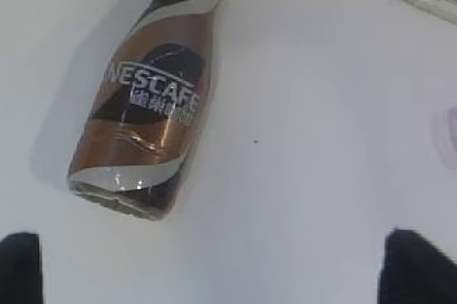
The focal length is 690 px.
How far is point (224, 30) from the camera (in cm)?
42.3
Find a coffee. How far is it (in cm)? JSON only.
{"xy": [150, 86], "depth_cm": 34.9}
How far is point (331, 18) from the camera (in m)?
0.434
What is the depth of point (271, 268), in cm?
39.9
